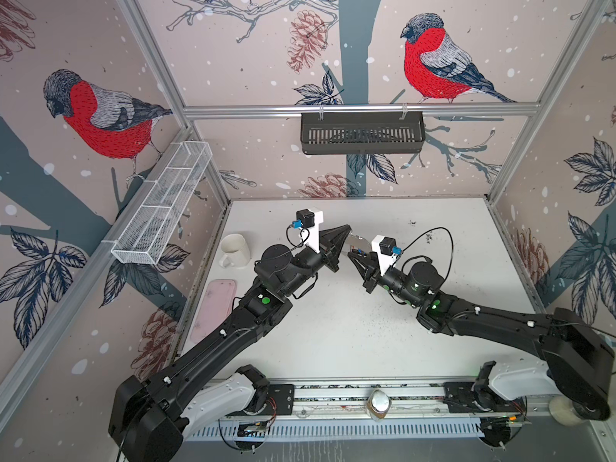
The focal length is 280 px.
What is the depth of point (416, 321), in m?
0.894
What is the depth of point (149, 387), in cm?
41.0
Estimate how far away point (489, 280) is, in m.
0.970
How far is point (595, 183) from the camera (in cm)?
73.8
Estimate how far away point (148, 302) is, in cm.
81.8
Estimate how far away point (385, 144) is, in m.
1.089
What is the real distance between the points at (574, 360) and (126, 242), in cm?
93.0
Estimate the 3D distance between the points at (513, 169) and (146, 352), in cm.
142.0
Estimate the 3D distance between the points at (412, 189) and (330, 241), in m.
0.766
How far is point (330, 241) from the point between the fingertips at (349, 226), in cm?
7.6
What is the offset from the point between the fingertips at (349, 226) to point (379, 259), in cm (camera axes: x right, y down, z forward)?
6.9, 7.3, -2.9
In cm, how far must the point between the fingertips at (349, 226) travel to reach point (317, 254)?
10.9
